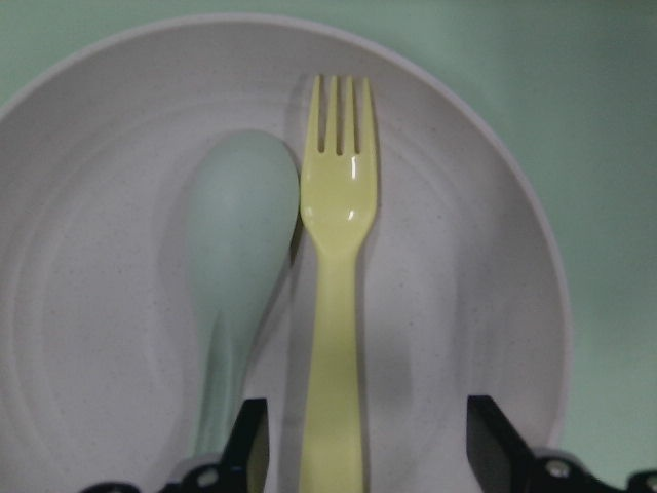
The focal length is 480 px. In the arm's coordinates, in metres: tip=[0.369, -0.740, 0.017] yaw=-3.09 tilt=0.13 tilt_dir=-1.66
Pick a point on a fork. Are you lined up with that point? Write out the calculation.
Fork: at (339, 172)
Where the gripper would land: (366, 419)
Gap right in the picture ≈ -0.008 m
Gap up in the picture ≈ 0.082 m
Picture right, in the arm's axes = (cos(yaw), sin(yaw)) = (cos(-3.09), sin(-3.09)) = (-0.999, -0.052)
Picture up, in the arm's axes = (-sin(yaw), cos(yaw)) = (0.052, -0.999)
Move = gap right × picture right + gap up × picture up = -0.008 × (-0.999, -0.052) + 0.082 × (0.052, -0.999) = (0.012, -0.082) m
Goal = tip + move = (0.369, -0.740) + (0.012, -0.082) = (0.381, -0.822) m
Length of the move = √(0.012² + (-0.082)²) = 0.083 m
Lined up (within 0.02 m)? 0.083 ≥ 0.02, so no
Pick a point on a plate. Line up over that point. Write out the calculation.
Plate: at (106, 138)
Where the gripper would land: (366, 419)
Gap right in the picture ≈ -0.082 m
Gap up in the picture ≈ 0.094 m
Picture right, in the arm's axes = (cos(yaw), sin(yaw)) = (cos(-3.09), sin(-3.09)) = (-0.999, -0.052)
Picture up, in the arm's axes = (-sin(yaw), cos(yaw)) = (0.052, -0.999)
Move = gap right × picture right + gap up × picture up = -0.082 × (-0.999, -0.052) + 0.094 × (0.052, -0.999) = (0.087, -0.090) m
Goal = tip + move = (0.369, -0.740) + (0.087, -0.090) = (0.456, -0.830) m
Length of the move = √(0.087² + (-0.090)²) = 0.125 m
Lined up before the move (within 0.02 m)? 0.125 ≥ 0.02, so no
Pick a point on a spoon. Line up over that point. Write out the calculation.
Spoon: at (242, 205)
Where the gripper would land: (366, 419)
Gap right in the picture ≈ -0.037 m
Gap up in the picture ≈ 0.070 m
Picture right, in the arm's axes = (cos(yaw), sin(yaw)) = (cos(-3.09), sin(-3.09)) = (-0.999, -0.052)
Picture up, in the arm's axes = (-sin(yaw), cos(yaw)) = (0.052, -0.999)
Move = gap right × picture right + gap up × picture up = -0.037 × (-0.999, -0.052) + 0.070 × (0.052, -0.999) = (0.041, -0.068) m
Goal = tip + move = (0.369, -0.740) + (0.041, -0.068) = (0.410, -0.808) m
Length of the move = √(0.041² + (-0.068)²) = 0.079 m
Lined up before the move (within 0.02 m)? 0.079 ≥ 0.02, so no
